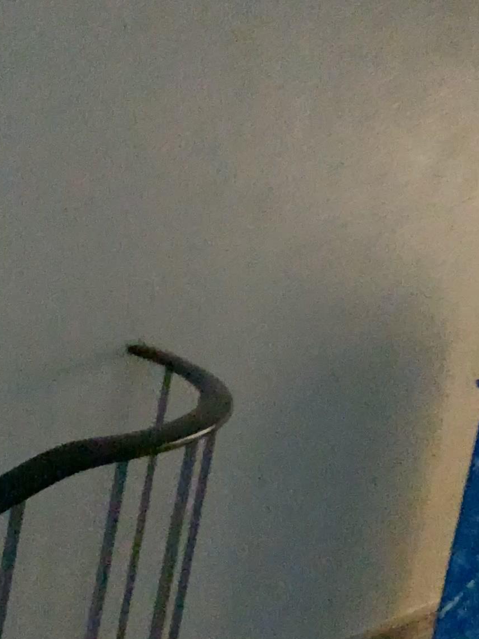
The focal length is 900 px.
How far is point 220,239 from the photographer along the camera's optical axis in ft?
5.86

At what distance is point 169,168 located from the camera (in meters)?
1.63

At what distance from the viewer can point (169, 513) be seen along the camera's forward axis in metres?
1.66

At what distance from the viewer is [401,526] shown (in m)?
2.68

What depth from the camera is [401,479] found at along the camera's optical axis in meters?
2.61

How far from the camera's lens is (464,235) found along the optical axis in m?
2.55

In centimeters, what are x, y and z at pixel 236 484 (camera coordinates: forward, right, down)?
(200, -1, 37)

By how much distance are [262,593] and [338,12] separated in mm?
1341

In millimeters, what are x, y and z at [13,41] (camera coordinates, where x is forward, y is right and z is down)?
(1328, -332, -408)

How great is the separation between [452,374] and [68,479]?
4.77 ft

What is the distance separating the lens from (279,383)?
204cm

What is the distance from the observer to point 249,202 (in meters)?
1.83

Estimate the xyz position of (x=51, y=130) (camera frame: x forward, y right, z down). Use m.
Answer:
(1.41, -0.29, -0.30)

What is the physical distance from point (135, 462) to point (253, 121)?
2.30ft

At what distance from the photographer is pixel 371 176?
214cm
